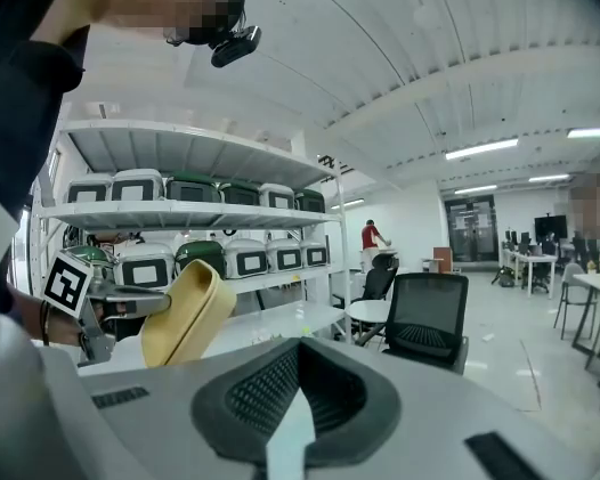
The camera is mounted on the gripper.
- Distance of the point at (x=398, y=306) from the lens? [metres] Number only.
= 0.99
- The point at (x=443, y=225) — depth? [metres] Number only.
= 3.72
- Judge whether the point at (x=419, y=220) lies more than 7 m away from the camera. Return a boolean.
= False
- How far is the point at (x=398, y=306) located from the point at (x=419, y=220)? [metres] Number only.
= 3.97
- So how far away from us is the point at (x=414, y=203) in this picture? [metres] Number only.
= 4.04
